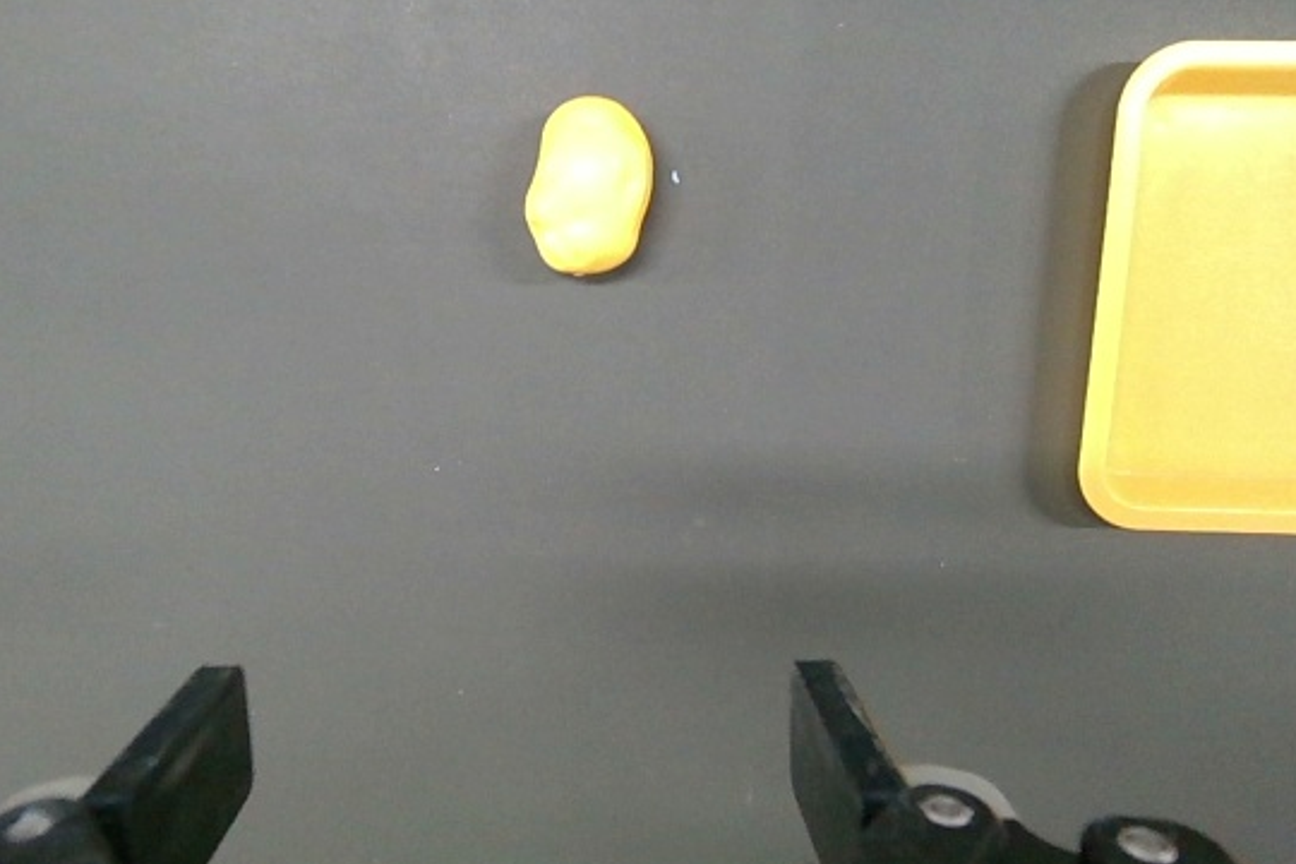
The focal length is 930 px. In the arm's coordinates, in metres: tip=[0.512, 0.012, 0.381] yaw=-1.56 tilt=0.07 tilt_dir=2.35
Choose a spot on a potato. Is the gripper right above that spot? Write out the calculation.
Potato: at (589, 188)
Spot straight below the gripper: (598, 386)
Gap right in the picture ≈ -0.001 m
Gap up in the picture ≈ 0.112 m
Picture right, in the arm's axes = (cos(yaw), sin(yaw)) = (cos(-1.56), sin(-1.56)) = (0.011, -1.000)
Picture up, in the arm's axes = (-sin(yaw), cos(yaw)) = (1.000, 0.011)
Move = gap right × picture right + gap up × picture up = -0.001 × (0.011, -1.000) + 0.112 × (1.000, 0.011) = (0.112, 0.002) m
New position = tip + move = (0.512, 0.012) + (0.112, 0.002) = (0.624, 0.014) m
Distance to move = √(0.112² + 0.002²) = 0.112 m
Lined up (within 0.02 m)? 0.112 ≥ 0.02, so no
